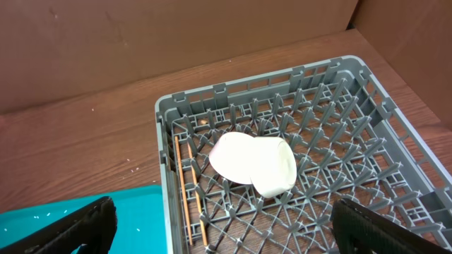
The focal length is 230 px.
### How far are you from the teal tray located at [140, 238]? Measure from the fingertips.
44.7 cm, roughly.

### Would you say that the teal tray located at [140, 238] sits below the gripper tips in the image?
Yes.

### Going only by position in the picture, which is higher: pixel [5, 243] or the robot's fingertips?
In the picture, the robot's fingertips appear higher than pixel [5, 243].

